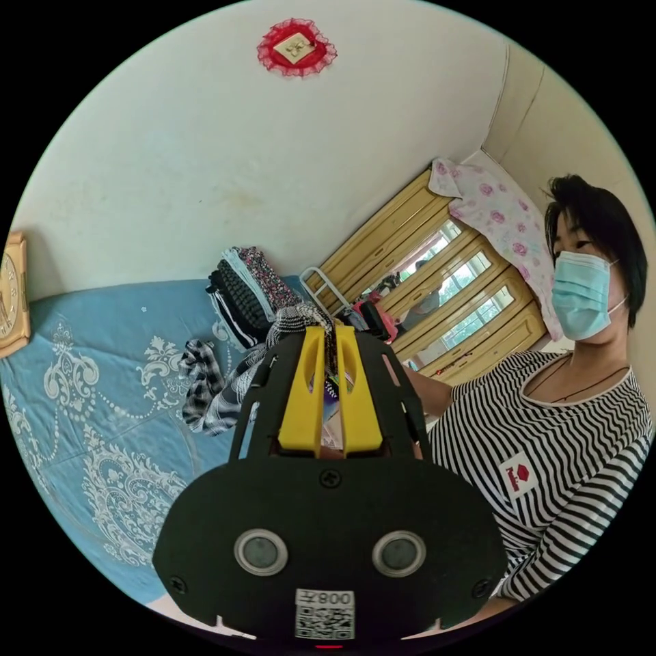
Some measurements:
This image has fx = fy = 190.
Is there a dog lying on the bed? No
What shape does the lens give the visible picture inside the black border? Roughly circular
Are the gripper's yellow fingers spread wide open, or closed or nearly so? Closed or nearly closed
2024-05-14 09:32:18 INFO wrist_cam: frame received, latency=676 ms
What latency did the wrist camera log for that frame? 676 ms
Could you check which is nearer to the camera, the wooden wardrobe at (437, 294) or the surface at (197, 275)? The surface at (197, 275) is nearer the lens.
